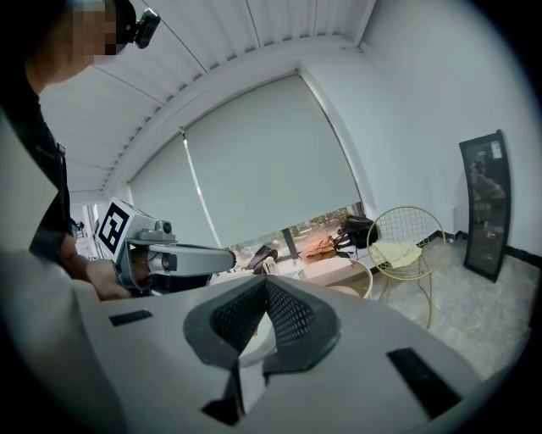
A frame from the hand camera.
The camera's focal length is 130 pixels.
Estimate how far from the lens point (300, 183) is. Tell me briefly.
It's 1.30 meters away.
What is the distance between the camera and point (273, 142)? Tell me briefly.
Around 1.30 meters.
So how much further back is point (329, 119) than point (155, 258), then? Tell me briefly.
Just about 1.05 meters.
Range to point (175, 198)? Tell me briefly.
1.58 meters or so.
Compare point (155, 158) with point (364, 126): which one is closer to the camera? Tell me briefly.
It looks like point (364, 126) is nearer.
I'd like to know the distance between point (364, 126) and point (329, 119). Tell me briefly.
I'd say 0.41 meters.
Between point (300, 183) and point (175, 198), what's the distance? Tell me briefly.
Roughly 1.67 meters.
